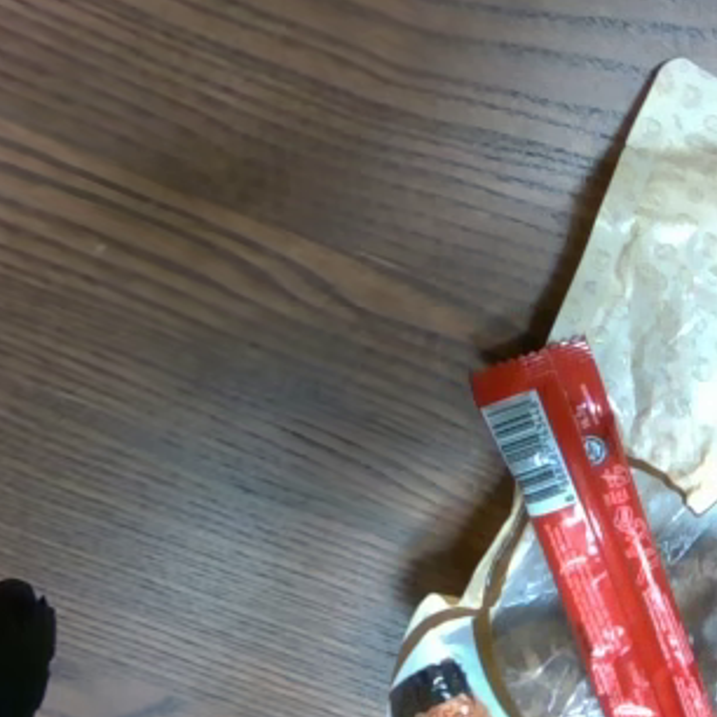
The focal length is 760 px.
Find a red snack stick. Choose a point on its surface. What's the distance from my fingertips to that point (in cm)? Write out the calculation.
Where the fingertips would meet: pixel (430, 625), depth ≈ 9.5 cm
Red snack stick: pixel (542, 399), depth ≈ 20.1 cm
Forward = object depth − fingertip depth = 20.1 − 9.5 = 10.6 cm
Right of the fingertips ≈ 2.8 cm
Down from the fingertips ≈ -2.2 cm
Distance = √(forward² + right² + down²) = √(10.6² + 2.8² + (-2.2)²) = 11.2 cm
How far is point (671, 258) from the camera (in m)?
0.195
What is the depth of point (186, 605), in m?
0.244
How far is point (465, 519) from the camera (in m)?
0.234
